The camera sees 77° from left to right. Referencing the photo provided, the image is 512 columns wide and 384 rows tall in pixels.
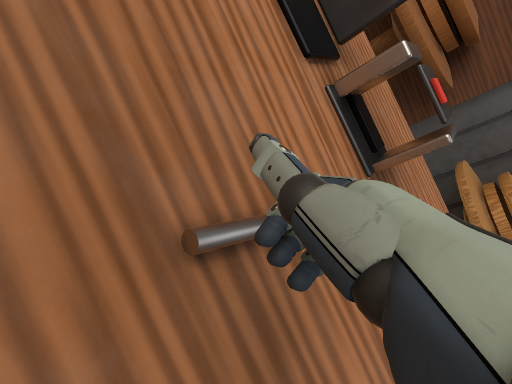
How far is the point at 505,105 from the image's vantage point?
229.1 cm

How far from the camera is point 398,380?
65 millimetres

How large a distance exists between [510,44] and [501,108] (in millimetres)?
424

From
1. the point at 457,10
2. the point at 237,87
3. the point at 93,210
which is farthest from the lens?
the point at 457,10

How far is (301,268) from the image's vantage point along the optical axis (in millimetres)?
165

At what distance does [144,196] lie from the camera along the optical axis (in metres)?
0.183

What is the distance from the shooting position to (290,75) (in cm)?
37.9

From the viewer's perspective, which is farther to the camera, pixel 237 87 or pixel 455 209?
pixel 455 209

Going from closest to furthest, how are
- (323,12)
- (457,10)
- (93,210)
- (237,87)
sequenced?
(93,210) → (237,87) → (323,12) → (457,10)

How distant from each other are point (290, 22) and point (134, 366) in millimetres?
418

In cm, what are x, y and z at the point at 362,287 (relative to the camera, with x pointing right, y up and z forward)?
(2.5, -2.3, 7.7)

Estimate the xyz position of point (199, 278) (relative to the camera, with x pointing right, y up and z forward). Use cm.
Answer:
(-3.4, -5.2, 19.2)

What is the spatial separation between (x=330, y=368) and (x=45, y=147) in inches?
9.68

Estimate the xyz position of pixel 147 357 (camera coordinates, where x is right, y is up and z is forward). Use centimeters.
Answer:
(-5.2, -8.0, 15.5)

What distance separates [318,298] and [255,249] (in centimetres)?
8.0

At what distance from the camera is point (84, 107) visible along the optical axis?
0.175 m

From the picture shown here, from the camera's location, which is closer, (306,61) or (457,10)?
(306,61)

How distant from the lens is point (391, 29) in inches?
89.39

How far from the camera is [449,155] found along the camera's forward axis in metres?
2.571

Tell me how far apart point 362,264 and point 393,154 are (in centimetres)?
39.6

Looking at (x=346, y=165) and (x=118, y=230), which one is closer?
(x=118, y=230)

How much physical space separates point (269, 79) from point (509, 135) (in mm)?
2713

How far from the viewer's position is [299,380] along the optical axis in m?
0.224
